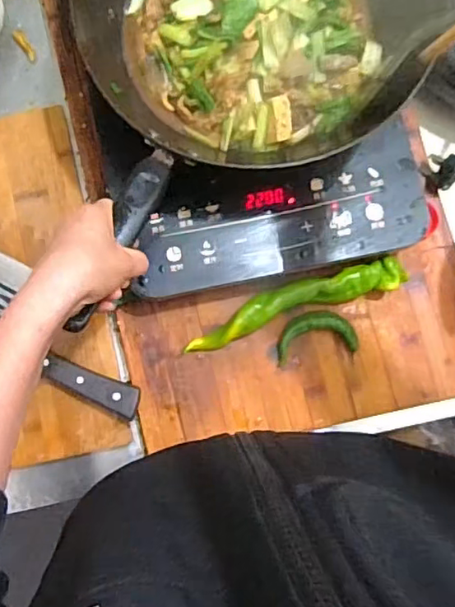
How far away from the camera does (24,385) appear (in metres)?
0.35

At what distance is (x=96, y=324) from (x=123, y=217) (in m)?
0.17

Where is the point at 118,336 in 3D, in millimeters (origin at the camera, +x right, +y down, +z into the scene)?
(-122, 36, 603)

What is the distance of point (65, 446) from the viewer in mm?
573

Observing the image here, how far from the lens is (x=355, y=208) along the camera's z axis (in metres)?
0.60

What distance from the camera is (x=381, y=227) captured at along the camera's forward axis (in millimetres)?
603

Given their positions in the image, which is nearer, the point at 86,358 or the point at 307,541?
the point at 307,541

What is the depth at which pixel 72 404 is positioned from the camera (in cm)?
57.1

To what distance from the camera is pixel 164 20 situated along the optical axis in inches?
21.96

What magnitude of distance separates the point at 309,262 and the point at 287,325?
0.07 meters

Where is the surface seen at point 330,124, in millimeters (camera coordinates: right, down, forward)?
(86, -164, 565)

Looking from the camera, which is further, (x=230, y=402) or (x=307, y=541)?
(x=230, y=402)

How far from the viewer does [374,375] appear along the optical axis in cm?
63.0

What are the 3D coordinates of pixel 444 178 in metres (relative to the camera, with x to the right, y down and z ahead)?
(0.214, -0.129, 0.659)

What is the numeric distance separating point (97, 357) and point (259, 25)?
34.9 cm

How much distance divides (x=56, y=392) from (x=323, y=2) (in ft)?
1.47

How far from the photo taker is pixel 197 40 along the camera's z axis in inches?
21.35

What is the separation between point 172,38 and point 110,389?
1.125ft

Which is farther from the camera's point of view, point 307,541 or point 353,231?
point 353,231

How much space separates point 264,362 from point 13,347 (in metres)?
0.32

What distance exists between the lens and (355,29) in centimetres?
58.0
